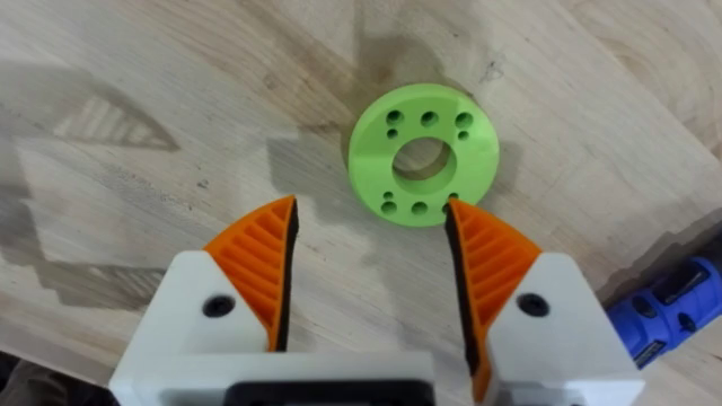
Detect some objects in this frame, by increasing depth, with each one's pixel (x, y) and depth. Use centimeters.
green round disc: [402, 115], 23.0 cm
blue power tool: [653, 320], 28.9 cm

